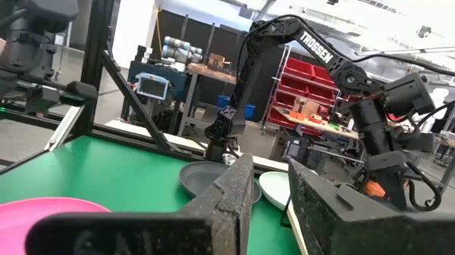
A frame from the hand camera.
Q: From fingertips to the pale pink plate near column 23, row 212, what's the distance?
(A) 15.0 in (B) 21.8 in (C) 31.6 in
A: A
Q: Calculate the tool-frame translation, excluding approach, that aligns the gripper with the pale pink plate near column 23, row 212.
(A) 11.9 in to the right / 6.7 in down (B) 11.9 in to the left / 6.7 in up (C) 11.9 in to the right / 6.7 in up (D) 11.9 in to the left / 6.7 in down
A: D
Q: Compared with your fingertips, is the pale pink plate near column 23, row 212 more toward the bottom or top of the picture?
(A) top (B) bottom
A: B
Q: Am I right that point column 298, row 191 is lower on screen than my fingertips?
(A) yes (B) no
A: A
